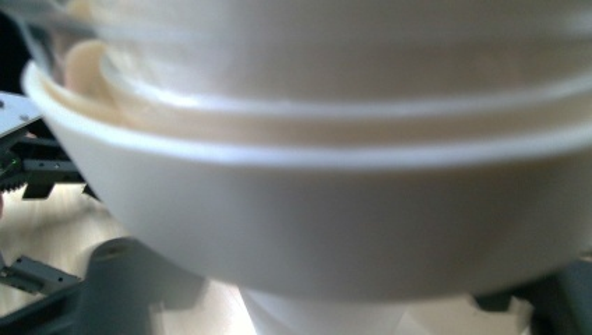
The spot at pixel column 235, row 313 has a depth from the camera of 8.1 inches.
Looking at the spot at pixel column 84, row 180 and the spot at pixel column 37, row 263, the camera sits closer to the spot at pixel column 37, row 263.
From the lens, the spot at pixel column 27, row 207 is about 11.7 inches away.
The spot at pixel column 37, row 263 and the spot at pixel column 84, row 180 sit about 3.6 inches from each other.
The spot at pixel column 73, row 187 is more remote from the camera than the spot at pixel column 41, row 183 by 3.0 inches.
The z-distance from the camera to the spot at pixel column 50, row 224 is 11.0 inches.
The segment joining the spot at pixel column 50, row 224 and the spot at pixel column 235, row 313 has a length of 8.1 inches.
